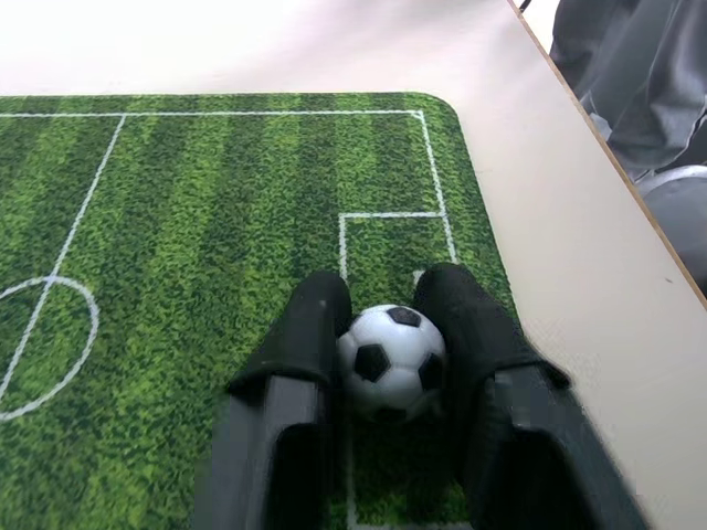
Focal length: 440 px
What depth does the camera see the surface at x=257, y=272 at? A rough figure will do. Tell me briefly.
From where the picture was taken, the surface at x=257, y=272 is about 0.11 m away.
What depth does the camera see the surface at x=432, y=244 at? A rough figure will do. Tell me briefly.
From where the picture was taken, the surface at x=432, y=244 is about 0.12 m away.
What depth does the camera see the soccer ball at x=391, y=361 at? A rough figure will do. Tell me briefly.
From where the picture was taken, the soccer ball at x=391, y=361 is about 0.07 m away.
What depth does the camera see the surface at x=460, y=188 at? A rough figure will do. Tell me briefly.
From where the picture was taken, the surface at x=460, y=188 is about 0.14 m away.
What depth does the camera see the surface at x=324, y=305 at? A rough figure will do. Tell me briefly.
From where the picture was taken, the surface at x=324, y=305 is about 0.08 m away.
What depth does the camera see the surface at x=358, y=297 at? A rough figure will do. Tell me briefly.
From where the picture was taken, the surface at x=358, y=297 is about 0.11 m away.
